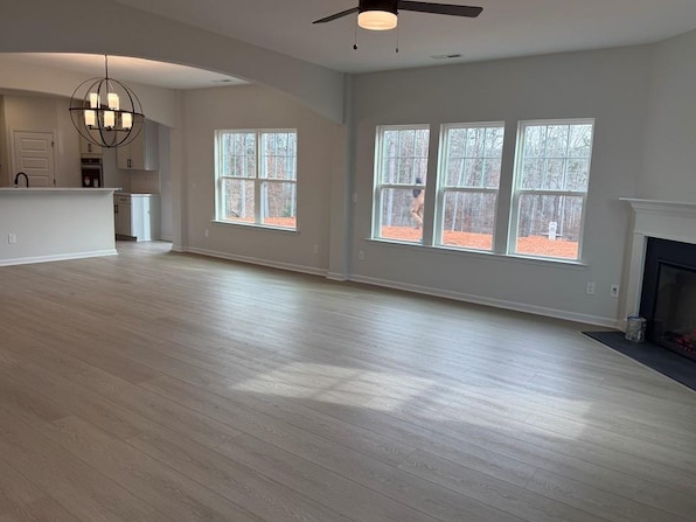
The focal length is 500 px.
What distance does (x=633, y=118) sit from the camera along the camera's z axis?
4725 mm

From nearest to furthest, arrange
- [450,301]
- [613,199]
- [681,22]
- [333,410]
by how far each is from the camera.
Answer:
[333,410]
[681,22]
[613,199]
[450,301]

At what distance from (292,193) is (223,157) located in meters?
1.59

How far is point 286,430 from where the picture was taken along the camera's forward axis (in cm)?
284

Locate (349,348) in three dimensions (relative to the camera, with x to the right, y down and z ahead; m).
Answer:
(0.02, 0.74, 4.21)

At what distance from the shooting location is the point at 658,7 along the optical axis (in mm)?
3616

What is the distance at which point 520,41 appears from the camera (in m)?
4.63

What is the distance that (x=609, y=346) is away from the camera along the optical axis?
4436mm

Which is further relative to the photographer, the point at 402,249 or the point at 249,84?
the point at 249,84

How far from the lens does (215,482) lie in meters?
2.36

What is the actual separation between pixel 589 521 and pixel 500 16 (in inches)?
140

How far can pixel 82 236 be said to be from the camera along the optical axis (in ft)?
26.3

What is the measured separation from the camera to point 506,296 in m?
5.68

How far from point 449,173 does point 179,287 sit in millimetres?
3582

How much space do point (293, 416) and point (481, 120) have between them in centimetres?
406

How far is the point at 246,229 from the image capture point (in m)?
8.05

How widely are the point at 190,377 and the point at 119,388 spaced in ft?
1.48

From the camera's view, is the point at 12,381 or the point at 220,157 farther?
the point at 220,157

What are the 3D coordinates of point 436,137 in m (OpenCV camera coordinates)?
(1.06, -1.49, 5.96)

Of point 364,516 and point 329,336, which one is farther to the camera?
point 329,336

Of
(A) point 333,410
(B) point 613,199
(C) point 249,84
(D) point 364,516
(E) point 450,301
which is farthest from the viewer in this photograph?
(C) point 249,84

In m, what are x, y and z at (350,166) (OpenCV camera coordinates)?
(0.04, -1.28, 6.73)

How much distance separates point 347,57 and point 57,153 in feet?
24.1
